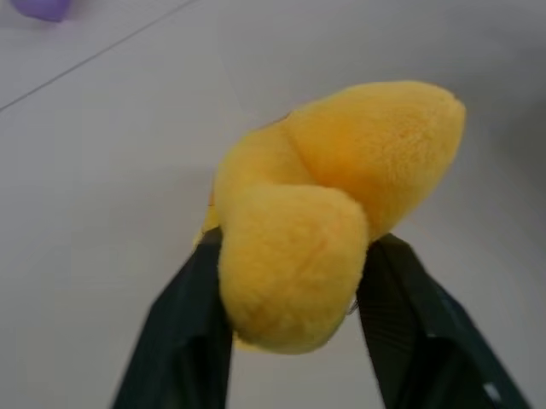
Report the depth value at the spot at pixel (x=393, y=104). Use a full sentence. Answer: Measured from the camera, the spot at pixel (x=393, y=104) is 8 cm away.
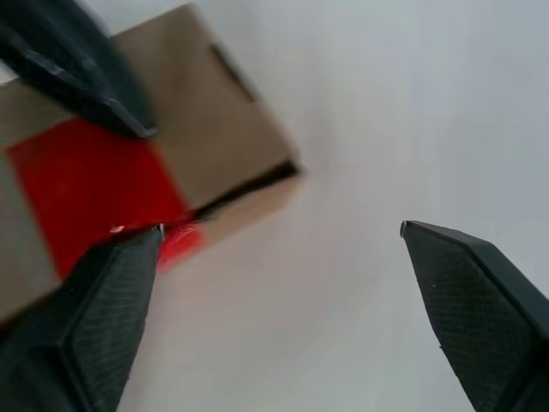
Report the depth value at the spot at pixel (x=479, y=299). Use a full sentence. Answer: Measured from the camera, the spot at pixel (x=479, y=299) is 7 cm away.
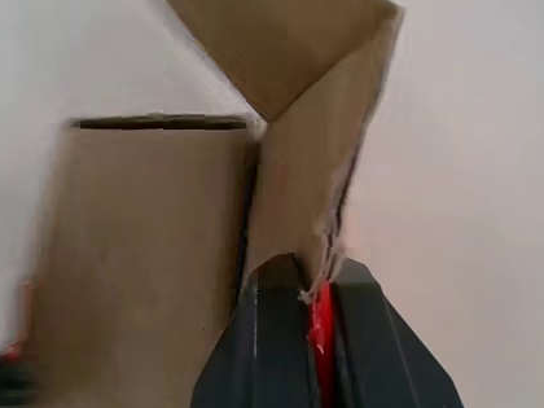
Report the depth value at the spot at pixel (x=143, y=360). Use a full sentence. Answer: Measured from the camera, the spot at pixel (x=143, y=360) is 11 cm away.
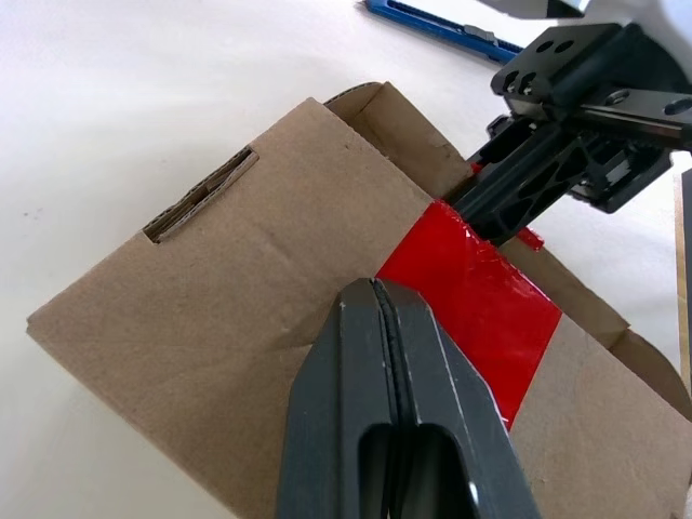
Report the depth value at the spot at pixel (x=368, y=106). Use a full sentence. Answer: Measured from the camera, the spot at pixel (x=368, y=106) is 15 cm away.
